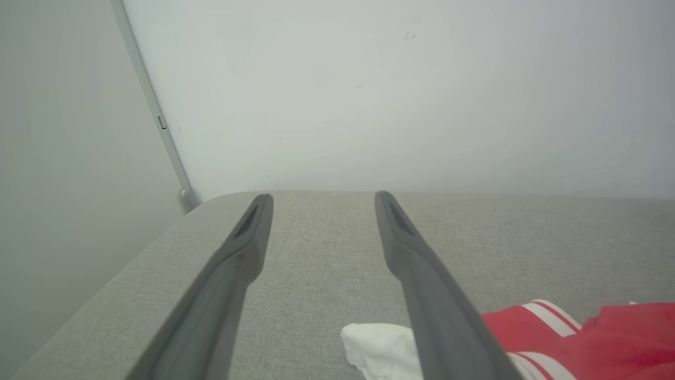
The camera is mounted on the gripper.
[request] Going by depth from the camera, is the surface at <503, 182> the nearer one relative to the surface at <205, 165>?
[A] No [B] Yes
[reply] B
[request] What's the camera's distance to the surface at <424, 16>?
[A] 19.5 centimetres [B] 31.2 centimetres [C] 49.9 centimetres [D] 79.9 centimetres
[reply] C
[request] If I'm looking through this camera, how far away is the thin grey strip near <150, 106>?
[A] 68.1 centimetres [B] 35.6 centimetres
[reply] A
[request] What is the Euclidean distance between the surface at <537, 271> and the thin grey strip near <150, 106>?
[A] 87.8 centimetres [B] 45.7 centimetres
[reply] A
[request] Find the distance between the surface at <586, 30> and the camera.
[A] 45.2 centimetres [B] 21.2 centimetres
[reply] A
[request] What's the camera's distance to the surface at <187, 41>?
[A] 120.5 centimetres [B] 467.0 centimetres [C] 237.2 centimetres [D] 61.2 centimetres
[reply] D
